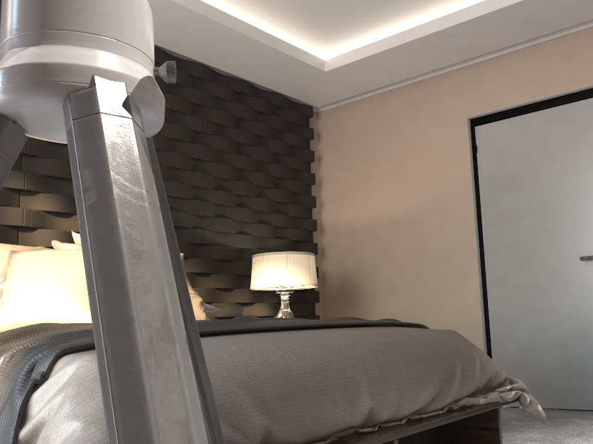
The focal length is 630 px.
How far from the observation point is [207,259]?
4.39 meters

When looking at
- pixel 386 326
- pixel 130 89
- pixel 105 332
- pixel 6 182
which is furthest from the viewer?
pixel 6 182

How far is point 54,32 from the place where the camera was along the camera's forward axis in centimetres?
37

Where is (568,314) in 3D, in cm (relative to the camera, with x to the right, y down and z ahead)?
(179, 61, 398)

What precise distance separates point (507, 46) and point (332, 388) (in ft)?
10.9

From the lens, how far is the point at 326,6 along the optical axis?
4.16m

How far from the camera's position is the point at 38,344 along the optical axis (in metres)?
1.75

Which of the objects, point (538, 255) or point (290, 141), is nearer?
point (538, 255)

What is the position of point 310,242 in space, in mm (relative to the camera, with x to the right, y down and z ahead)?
(117, 167, 5258)

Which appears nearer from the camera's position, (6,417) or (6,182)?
(6,417)

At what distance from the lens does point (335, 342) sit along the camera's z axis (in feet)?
6.68

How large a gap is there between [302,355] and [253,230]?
2.96m

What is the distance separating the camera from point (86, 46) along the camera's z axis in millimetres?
375

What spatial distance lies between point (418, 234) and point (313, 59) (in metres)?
1.53

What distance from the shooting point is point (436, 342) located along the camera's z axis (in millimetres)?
2457

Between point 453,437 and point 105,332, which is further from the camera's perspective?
point 453,437

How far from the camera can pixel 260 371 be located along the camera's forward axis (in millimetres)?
1696

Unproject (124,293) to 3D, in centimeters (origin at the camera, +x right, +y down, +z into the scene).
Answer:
(-8, 3, 30)

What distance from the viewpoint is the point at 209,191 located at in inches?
178

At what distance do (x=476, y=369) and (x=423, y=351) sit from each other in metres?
0.36

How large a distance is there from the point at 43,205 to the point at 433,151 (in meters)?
2.72

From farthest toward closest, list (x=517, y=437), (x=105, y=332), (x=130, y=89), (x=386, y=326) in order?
(x=517, y=437) → (x=386, y=326) → (x=130, y=89) → (x=105, y=332)

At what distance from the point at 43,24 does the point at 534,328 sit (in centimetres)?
422
